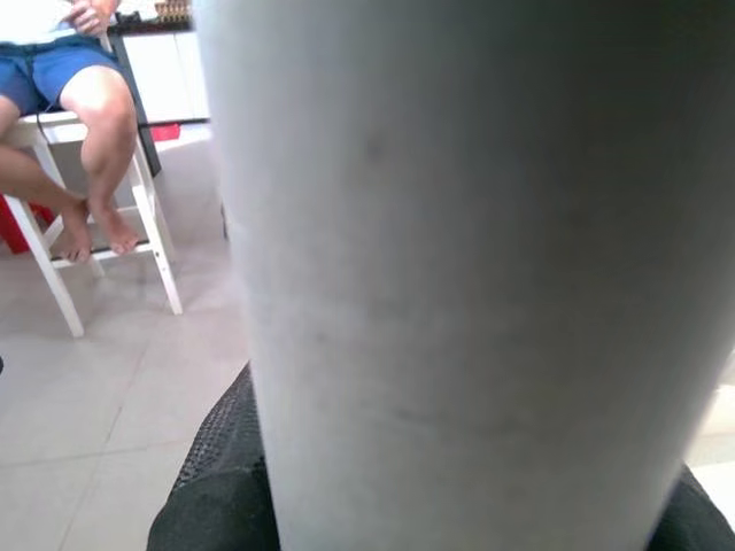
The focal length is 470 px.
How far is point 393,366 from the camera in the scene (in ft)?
0.18

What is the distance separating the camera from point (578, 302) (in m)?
0.05

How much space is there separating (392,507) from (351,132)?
0.162 ft

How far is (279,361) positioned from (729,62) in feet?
0.20

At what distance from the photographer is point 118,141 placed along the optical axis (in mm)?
1135

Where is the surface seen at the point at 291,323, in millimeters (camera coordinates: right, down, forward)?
(-9, 7, 58)

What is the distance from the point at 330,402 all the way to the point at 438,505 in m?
0.02

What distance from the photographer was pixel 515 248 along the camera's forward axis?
4.7 centimetres

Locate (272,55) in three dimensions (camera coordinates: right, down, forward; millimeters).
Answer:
(-9, -22, 47)

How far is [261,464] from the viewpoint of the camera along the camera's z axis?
0.222 feet

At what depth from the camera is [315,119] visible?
0.156ft

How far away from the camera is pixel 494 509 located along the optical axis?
6.1 cm

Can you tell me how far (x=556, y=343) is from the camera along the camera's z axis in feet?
0.17

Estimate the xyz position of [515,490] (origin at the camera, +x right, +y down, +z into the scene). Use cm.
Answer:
(1.9, 2.9, 6.0)

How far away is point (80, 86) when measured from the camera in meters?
1.10

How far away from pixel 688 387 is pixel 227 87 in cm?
6.6

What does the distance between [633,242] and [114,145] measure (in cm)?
129.6
